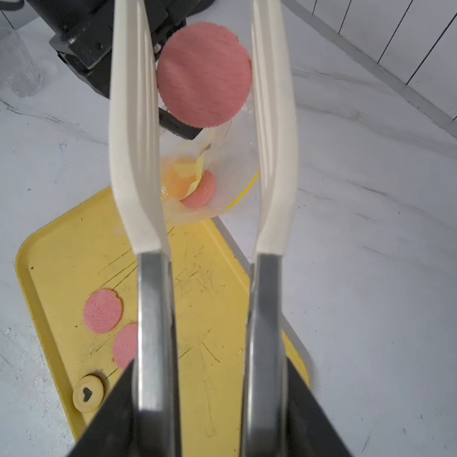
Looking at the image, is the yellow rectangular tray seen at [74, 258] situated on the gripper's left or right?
Left.
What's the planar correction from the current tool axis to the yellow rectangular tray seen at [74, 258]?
It's 16.4 centimeters to the left and 13.4 centimeters down in the gripper's frame.
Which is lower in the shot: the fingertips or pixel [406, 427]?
Pixel [406, 427] is lower in the shot.
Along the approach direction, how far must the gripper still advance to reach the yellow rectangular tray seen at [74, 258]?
Looks like 23.3 centimeters.
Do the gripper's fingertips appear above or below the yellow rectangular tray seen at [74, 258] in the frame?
In the frame, the gripper's fingertips are below the yellow rectangular tray seen at [74, 258].
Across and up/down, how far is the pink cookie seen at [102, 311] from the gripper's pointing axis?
Aligning the claw with the pink cookie seen at [102, 311] in the gripper's own frame takes 12.1 centimeters to the left and 16.6 centimeters down.
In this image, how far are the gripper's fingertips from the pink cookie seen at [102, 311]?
approx 27.7 centimeters
